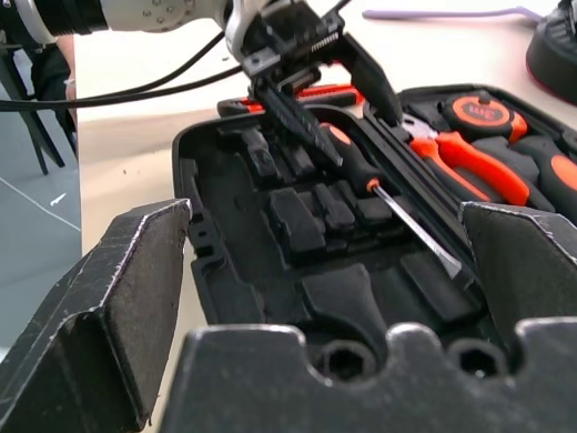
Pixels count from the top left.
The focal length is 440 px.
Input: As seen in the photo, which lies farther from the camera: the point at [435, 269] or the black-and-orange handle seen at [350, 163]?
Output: black-and-orange handle seen at [350, 163]
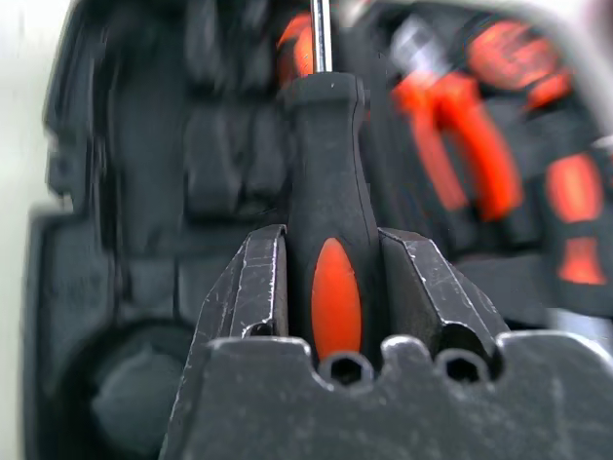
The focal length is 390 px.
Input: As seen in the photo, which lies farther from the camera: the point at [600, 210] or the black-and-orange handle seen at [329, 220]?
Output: point at [600, 210]
